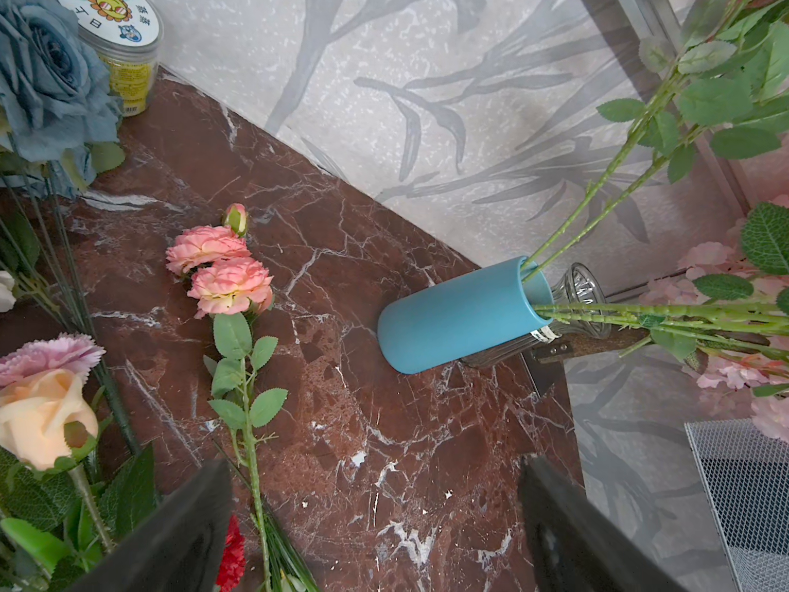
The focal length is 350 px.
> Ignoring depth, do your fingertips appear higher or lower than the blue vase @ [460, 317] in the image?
lower
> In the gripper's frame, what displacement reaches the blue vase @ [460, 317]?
right by 9.6 centimetres, then down by 12.0 centimetres, then forward by 26.5 centimetres
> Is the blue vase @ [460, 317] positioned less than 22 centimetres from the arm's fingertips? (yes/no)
no
